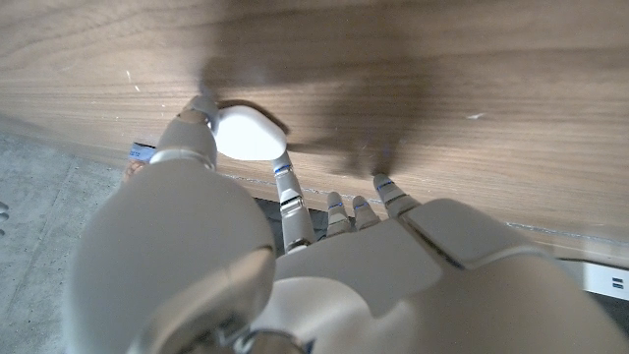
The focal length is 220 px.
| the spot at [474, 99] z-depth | 8.6 centimeters |
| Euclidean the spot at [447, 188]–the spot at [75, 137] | 56.7 centimeters |
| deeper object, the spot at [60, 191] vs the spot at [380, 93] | the spot at [60, 191] |
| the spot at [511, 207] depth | 20.6 centimeters |
